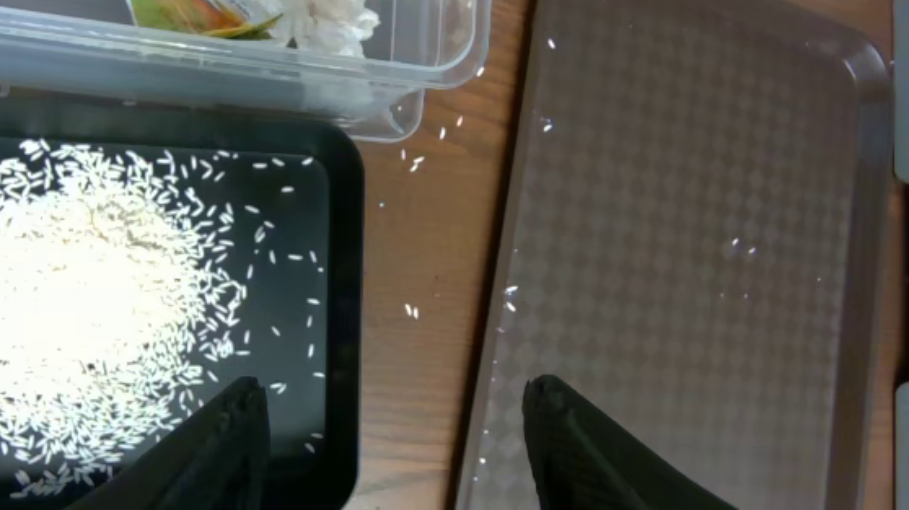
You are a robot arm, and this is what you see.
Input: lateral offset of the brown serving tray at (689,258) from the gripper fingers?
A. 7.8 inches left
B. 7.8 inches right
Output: B
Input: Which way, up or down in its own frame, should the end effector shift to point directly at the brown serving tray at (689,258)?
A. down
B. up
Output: A
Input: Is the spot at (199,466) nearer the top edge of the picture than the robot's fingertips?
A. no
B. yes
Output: A
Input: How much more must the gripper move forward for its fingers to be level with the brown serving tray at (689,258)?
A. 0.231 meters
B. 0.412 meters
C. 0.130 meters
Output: A
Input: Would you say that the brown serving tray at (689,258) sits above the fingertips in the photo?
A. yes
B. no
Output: A
